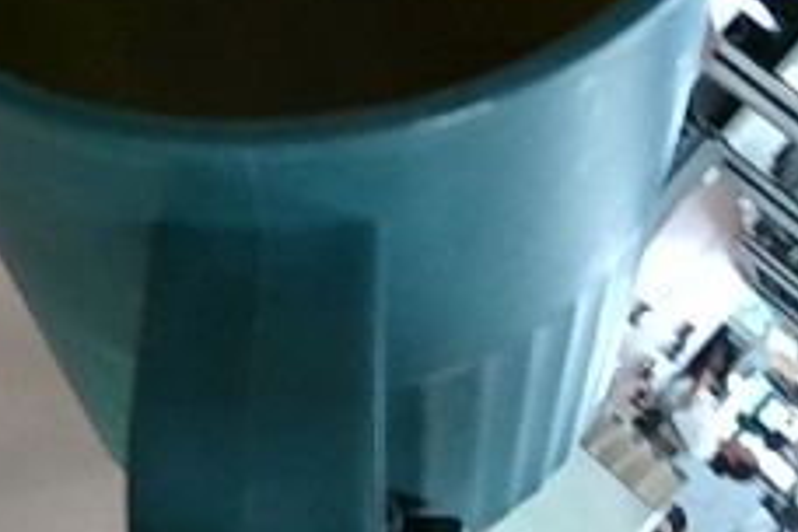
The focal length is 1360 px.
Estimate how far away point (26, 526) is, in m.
0.991
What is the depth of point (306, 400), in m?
0.097
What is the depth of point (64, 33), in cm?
15.2
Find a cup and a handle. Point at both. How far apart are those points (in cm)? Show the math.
Cup: pixel (316, 222), depth ≈ 10.2 cm
Handle: pixel (257, 421), depth ≈ 9.7 cm
Offset across the image ≈ 1.4 cm
Depth offset = 10.2 - 9.7 = 0.5 cm
Straight-line distance = √(offset across the image² + depth offset²) = √(1.4² + 0.5²) = 1.5 cm
